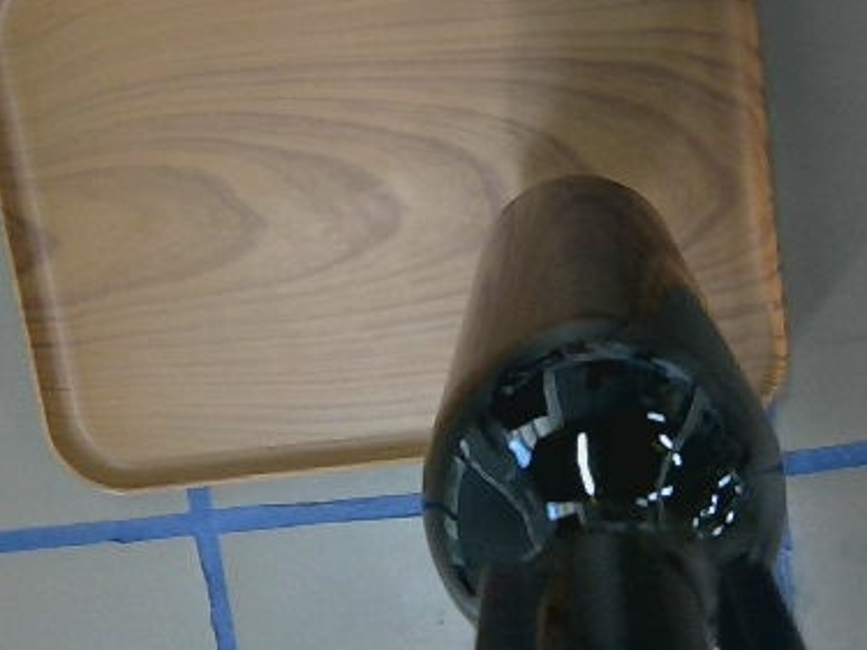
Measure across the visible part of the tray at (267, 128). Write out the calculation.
Physical span ≈ 31.0 cm
Opposite edges: (7, 233), (763, 130)
Apparent span = √((763 − 7)² + (233 − 130)²) = 763 px
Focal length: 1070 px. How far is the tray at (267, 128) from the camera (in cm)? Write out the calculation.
Distance from the camera = focal length × physical span ÷ apparent span = 1070 × 31.0 ÷ 763 = 43.5 cm
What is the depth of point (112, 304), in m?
0.44
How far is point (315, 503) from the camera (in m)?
0.46
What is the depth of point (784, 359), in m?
0.43
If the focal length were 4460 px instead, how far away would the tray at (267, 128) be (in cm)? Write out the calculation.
Distance from the camera = focal length × physical span ÷ apparent span = 4460 × 31.0 ÷ 763 = 181.2 cm
